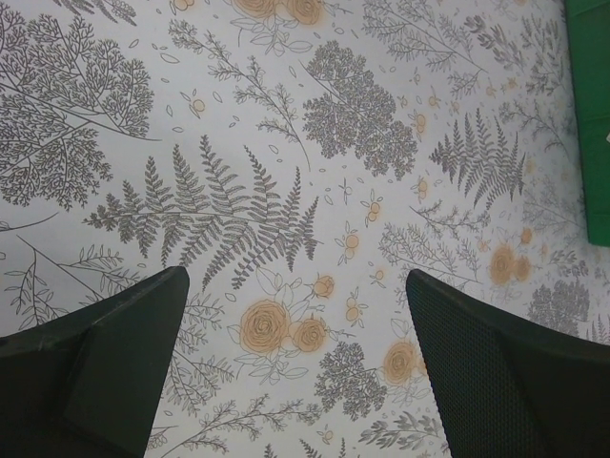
point <63, 376> depth from viewpoint: 7.4 centimetres
closer to camera (point <313, 27> vs point <568, 112>): point <313, 27>
farther from camera (point <49, 343> vs point <469, 399>): point <469, 399>
point <245, 34> z distance from camera: 25.3 centimetres
point <49, 343> to point <537, 382> dist: 9.4 centimetres
est. distance point <568, 112> to point <63, 376>: 57.9 centimetres
